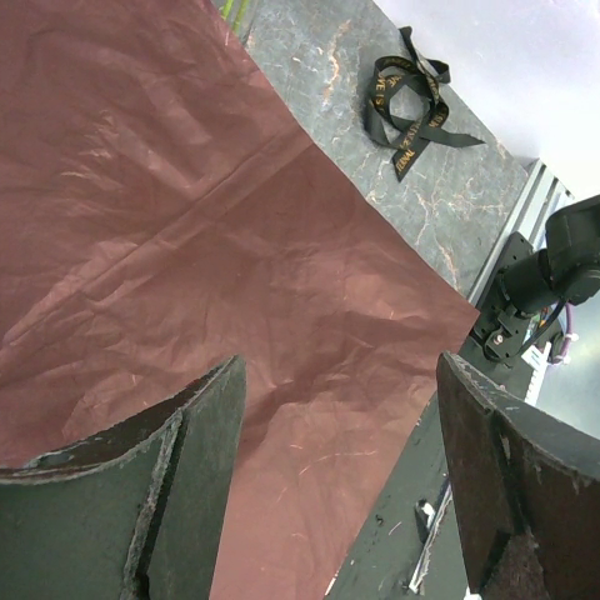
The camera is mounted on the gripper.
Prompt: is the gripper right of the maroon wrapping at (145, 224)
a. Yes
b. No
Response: a

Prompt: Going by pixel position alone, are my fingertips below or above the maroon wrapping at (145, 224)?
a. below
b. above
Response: a

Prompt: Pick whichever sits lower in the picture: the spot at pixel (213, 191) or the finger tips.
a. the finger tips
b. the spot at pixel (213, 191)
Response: a

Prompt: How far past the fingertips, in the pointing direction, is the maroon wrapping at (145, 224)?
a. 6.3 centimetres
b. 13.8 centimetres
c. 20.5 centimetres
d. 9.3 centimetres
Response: c

